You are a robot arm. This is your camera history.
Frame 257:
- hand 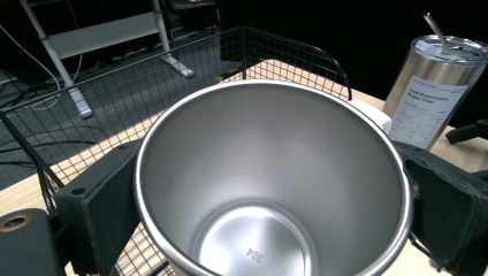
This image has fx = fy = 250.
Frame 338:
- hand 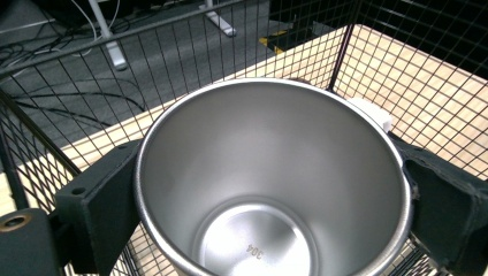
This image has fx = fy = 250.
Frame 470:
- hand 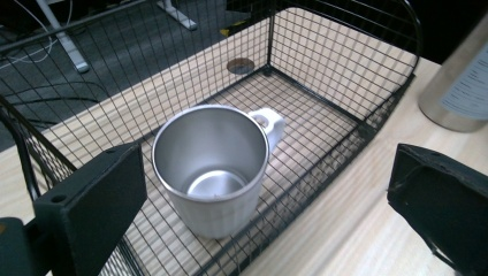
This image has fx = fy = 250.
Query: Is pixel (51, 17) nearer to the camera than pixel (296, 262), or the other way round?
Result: pixel (296, 262)
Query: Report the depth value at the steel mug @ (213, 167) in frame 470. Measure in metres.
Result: 0.282
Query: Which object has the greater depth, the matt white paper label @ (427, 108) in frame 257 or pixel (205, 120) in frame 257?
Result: matt white paper label @ (427, 108) in frame 257
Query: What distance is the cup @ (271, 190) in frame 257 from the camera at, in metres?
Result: 0.133
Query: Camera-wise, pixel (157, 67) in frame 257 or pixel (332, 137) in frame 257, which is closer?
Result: pixel (332, 137) in frame 257
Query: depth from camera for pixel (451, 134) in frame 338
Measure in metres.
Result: 0.325
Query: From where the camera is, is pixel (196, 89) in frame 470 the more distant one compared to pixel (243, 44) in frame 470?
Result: no
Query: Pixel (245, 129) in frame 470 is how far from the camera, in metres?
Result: 0.219
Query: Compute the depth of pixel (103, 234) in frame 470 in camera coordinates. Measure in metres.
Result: 0.065
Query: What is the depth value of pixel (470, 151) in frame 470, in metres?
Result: 0.319
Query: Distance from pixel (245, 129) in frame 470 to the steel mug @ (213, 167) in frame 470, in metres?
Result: 0.083
